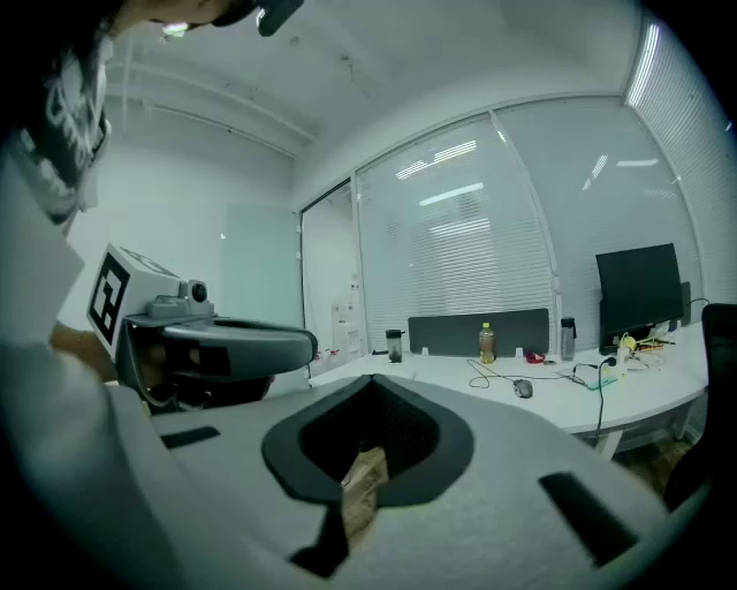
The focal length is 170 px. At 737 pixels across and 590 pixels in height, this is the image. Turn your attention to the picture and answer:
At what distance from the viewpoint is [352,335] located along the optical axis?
2308 mm

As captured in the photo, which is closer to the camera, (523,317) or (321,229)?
(523,317)

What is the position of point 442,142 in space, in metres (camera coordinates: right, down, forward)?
(0.543, -1.118, 1.015)

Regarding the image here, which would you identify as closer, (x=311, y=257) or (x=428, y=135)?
(x=428, y=135)

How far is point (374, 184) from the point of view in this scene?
1.37 metres

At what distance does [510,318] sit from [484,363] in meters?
0.27

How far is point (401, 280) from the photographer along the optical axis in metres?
1.20

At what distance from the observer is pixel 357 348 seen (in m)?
2.27

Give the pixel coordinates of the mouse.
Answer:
[524,388]

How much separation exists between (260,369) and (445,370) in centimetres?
88.1

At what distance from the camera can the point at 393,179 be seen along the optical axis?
1261 mm

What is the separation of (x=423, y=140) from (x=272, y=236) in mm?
1787

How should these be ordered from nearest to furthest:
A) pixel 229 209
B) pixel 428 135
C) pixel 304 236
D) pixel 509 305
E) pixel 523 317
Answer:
1. pixel 523 317
2. pixel 509 305
3. pixel 428 135
4. pixel 229 209
5. pixel 304 236

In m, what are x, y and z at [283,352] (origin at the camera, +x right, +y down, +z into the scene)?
(-0.056, 0.040, 0.102)

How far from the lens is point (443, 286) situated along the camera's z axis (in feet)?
3.37

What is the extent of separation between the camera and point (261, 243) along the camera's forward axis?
5.548 feet

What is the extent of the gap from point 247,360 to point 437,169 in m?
1.43

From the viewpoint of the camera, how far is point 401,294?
1196mm
